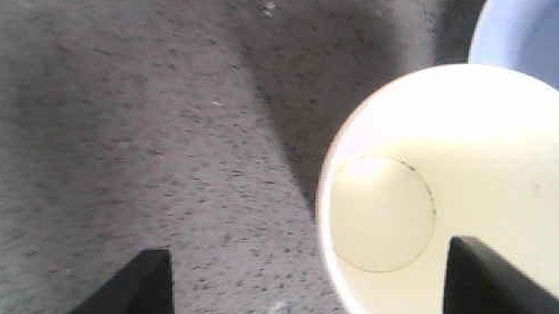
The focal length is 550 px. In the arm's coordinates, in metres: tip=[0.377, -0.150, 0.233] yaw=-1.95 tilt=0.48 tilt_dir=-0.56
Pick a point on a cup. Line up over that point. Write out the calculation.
Cup: at (462, 149)
Spot straight below the gripper: (270, 225)
Gap right in the image ~ 0.070 m
Gap up in the image ~ 0.035 m
Image right, in the arm's axes = (cos(yaw), sin(yaw)) = (cos(-1.95), sin(-1.95)) = (-0.370, -0.929)
Image up, in the arm's axes = (-sin(yaw), cos(yaw)) = (0.929, -0.370)
Move = gap right * image right + gap up * image up = 0.070 * (-0.370, -0.929) + 0.035 * (0.929, -0.370) = (0.007, -0.078) m
New position = tip + move = (0.377, -0.150) + (0.007, -0.078) = (0.384, -0.228) m
Length of the move = sqrt(0.007**2 + (-0.078)**2) = 0.078 m
Lined up before the move (within 0.02 m)? 0.078 >= 0.02, so no
